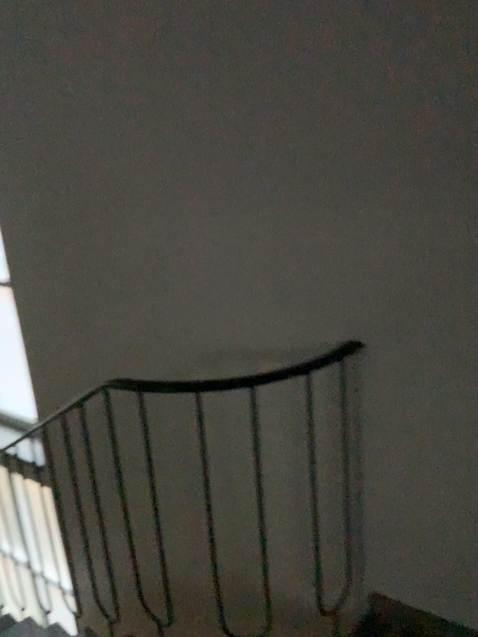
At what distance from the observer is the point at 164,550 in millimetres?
2217

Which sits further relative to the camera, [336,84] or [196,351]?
[196,351]

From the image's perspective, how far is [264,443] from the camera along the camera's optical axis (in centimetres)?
183

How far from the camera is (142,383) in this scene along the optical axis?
2.08m

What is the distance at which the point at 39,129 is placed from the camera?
2.07m

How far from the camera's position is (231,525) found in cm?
202

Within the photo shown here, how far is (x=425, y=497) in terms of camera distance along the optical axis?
60.0 inches

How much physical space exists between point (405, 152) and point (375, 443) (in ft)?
2.69

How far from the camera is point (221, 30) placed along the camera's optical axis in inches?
59.0

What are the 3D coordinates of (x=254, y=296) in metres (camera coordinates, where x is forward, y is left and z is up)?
(1.69, -0.05, 0.05)

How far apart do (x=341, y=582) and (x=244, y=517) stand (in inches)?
15.8

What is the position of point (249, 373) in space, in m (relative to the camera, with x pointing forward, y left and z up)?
(1.78, -0.04, -0.21)

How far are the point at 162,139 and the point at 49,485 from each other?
4.46 feet

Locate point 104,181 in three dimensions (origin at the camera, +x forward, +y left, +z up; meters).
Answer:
(1.94, 0.48, 0.47)

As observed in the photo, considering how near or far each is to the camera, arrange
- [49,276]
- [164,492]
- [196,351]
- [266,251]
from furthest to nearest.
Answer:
[49,276]
[164,492]
[196,351]
[266,251]

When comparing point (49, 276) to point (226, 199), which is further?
point (49, 276)

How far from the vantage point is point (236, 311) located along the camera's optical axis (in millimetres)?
1743

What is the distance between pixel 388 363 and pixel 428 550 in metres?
0.58

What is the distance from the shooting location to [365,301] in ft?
4.83

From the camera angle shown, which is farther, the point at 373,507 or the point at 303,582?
the point at 303,582

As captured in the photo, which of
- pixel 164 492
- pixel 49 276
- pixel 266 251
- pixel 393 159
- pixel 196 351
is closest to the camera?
pixel 393 159

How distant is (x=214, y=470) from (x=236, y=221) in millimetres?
938

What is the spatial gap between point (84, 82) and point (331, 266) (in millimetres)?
1099
